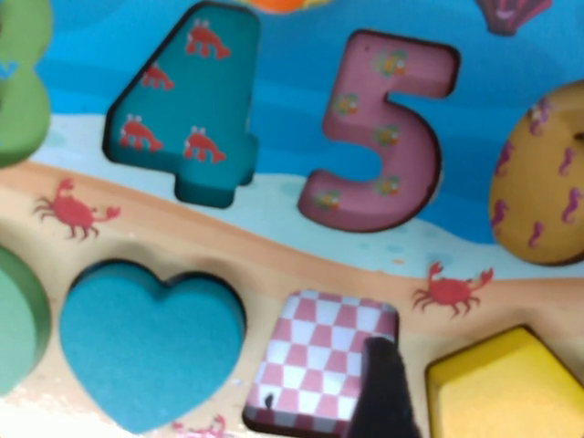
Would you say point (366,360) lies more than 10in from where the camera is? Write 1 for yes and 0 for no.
0
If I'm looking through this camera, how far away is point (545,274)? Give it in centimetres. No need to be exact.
12cm
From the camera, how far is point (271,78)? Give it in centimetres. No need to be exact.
11cm
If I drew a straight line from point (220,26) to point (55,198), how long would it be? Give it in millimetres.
48mm
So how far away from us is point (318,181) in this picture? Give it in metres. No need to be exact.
0.11m
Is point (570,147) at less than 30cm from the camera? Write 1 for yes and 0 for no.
1
